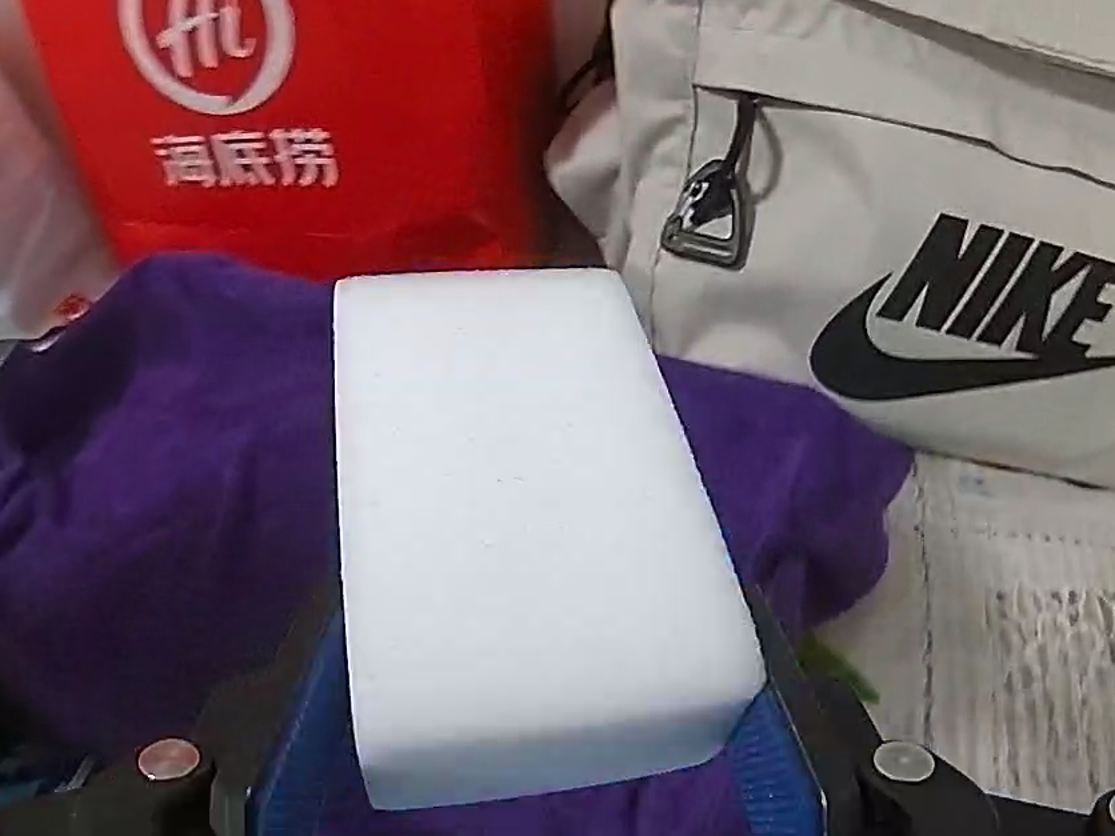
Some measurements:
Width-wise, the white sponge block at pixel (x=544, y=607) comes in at 5.2 cm.
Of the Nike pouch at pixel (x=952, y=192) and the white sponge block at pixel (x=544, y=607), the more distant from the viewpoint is the Nike pouch.
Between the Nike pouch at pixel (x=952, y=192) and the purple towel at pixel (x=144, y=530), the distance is 32.9 cm.
